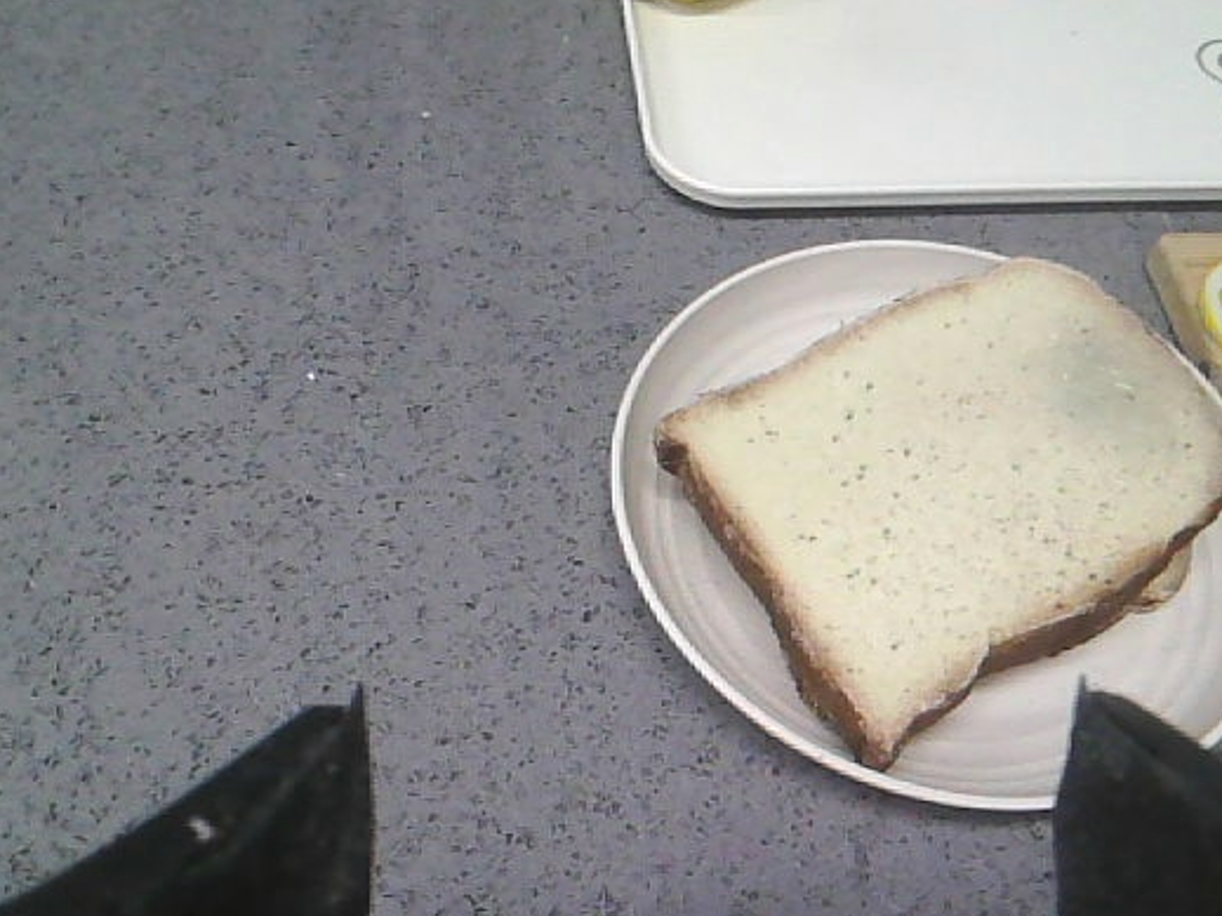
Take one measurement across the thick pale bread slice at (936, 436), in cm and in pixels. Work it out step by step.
True size ≈ 10.9 cm
Opposite edges: (864, 317), (1066, 647)
Size in pixels = √((1066 - 864)² + (647 - 317)²) = 387 px
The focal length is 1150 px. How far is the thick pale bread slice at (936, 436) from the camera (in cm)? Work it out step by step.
Depth = focal length × true size / size in pixels = 1150 × 10.9 / 387 = 32.4 cm
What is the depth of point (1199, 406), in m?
0.340
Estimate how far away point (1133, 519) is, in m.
0.314
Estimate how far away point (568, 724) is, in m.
0.312
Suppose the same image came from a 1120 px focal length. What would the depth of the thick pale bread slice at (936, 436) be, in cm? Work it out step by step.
Depth = focal length × true size / size in pixels = 1120 × 10.9 / 387 = 31.5 cm
